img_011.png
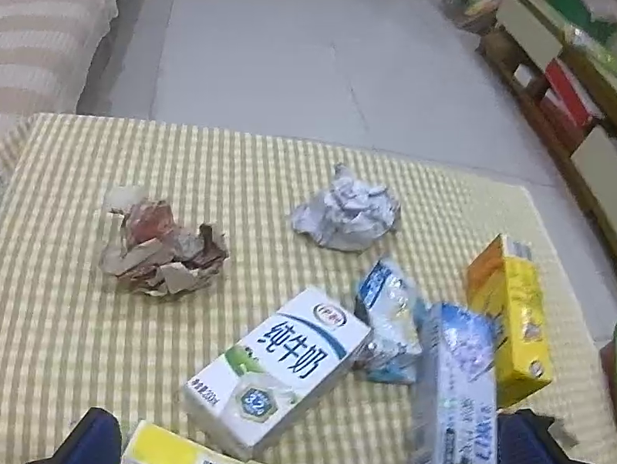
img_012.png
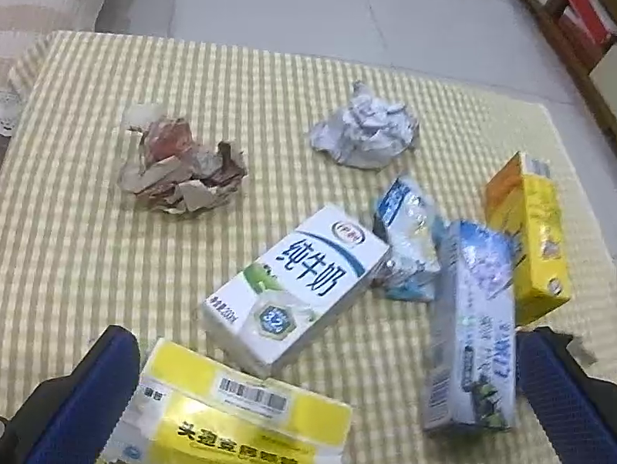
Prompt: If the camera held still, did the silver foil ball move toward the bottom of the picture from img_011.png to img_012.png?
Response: no

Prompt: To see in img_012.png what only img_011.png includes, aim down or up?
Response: up

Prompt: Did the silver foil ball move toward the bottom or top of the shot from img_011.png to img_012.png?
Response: top

